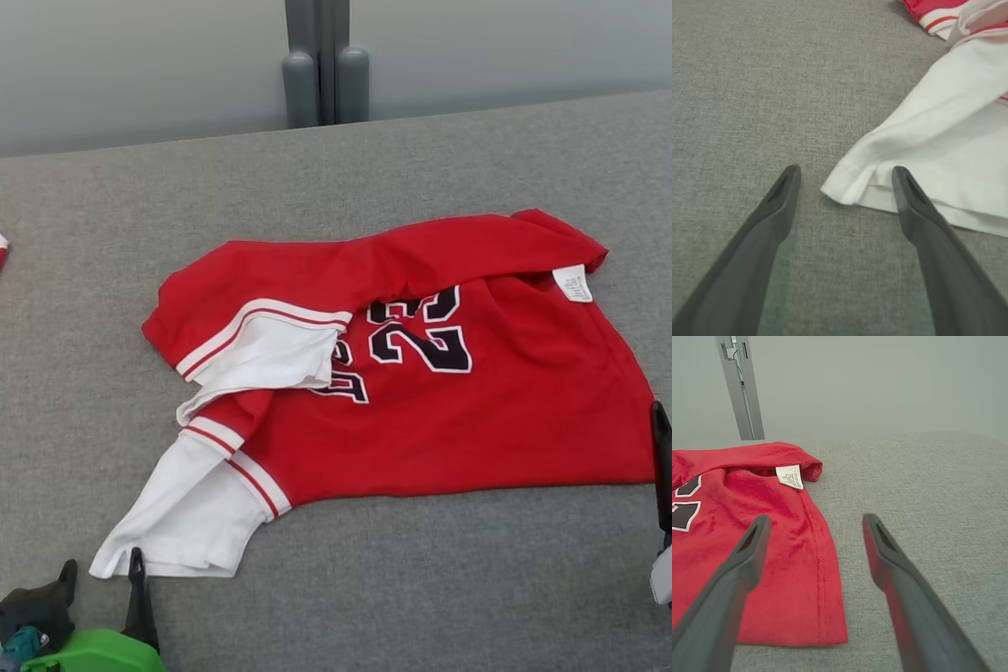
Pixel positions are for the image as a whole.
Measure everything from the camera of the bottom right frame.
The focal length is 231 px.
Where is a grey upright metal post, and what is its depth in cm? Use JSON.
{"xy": [740, 386], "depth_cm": 63.0}
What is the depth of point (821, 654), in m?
0.143
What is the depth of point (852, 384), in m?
0.628
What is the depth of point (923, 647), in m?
0.056
